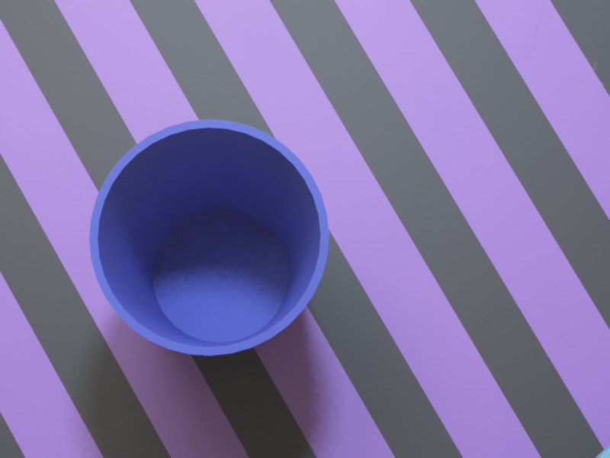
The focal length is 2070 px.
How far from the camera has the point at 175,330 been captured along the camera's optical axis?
31.64 inches

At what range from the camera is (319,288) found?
0.830 meters

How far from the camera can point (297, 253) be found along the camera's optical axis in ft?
2.620

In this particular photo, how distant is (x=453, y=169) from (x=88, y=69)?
15.4 centimetres

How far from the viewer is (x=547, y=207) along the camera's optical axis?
83.5 cm

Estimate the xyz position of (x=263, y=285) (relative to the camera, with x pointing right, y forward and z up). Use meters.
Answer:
(-0.017, 0.826, -0.022)

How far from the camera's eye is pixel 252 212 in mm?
827

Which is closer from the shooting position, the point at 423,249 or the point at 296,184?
the point at 296,184

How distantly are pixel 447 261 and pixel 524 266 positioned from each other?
0.031 m

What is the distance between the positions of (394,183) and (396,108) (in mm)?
31

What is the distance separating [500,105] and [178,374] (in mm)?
170

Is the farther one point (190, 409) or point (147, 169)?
point (190, 409)

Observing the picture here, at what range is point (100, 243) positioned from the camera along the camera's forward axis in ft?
2.447

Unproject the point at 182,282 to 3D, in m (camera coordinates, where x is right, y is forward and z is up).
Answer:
(-0.049, 0.826, -0.021)

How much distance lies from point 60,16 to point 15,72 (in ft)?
0.097

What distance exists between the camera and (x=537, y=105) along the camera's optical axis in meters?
0.843

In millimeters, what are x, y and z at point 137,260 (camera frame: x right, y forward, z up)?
(-65, 802, -12)

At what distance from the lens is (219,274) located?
0.827m

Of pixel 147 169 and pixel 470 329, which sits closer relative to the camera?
pixel 147 169

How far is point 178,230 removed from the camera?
0.830 meters

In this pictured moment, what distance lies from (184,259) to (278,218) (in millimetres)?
45
